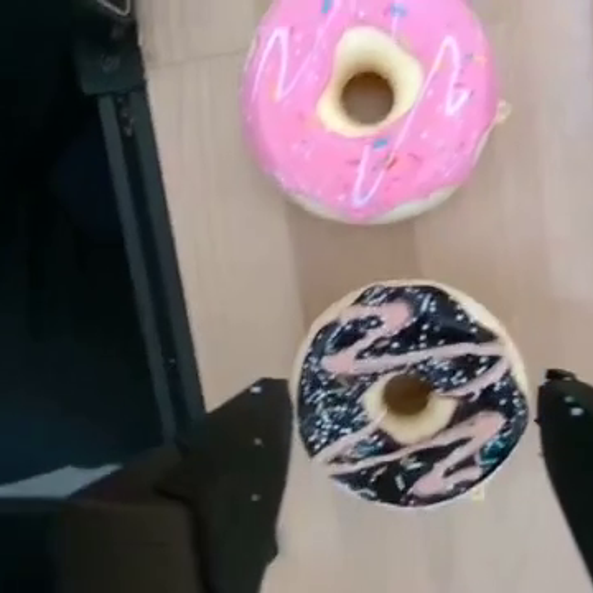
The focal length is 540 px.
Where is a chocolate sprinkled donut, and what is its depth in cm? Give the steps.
Position in the image: (409, 366)
Edges: (413, 280), (413, 508)
Size in the image = 508 - 280 = 228 px
Actual size: about 7.9 cm
Distance = focal length * actual size / size in the image = 540 * 7.9 / 228 = 18.7 cm
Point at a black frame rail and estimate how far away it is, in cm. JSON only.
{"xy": [147, 247], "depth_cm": 20.6}
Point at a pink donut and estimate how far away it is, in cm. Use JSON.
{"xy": [369, 99], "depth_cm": 17.2}
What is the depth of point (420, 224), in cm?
19.8
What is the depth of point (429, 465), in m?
0.18
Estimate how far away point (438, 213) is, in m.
0.20
